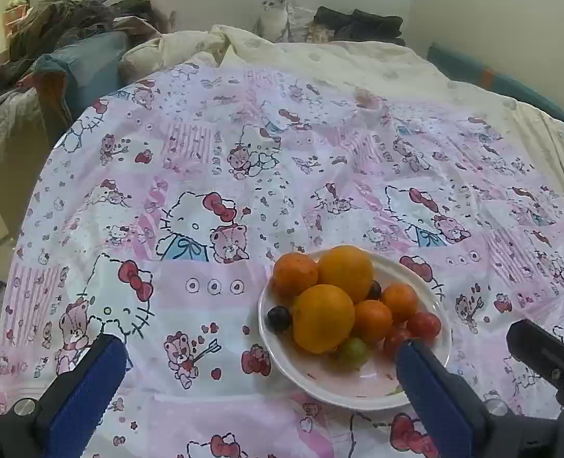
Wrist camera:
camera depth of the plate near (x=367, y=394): 0.245 m
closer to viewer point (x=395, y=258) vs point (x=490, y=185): point (x=395, y=258)
